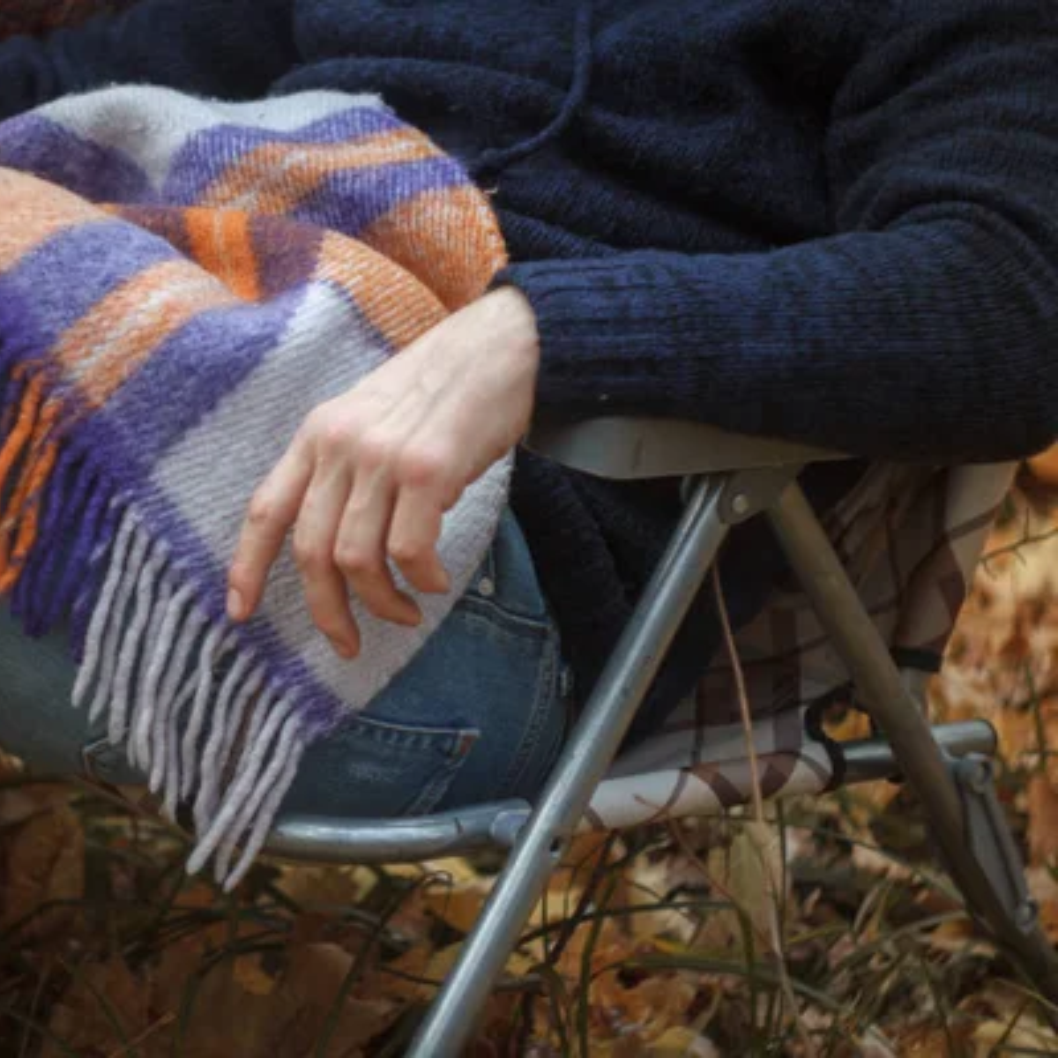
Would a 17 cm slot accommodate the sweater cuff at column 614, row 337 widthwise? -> yes
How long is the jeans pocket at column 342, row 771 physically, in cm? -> 15.8 cm
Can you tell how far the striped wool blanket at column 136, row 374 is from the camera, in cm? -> 119.2 cm
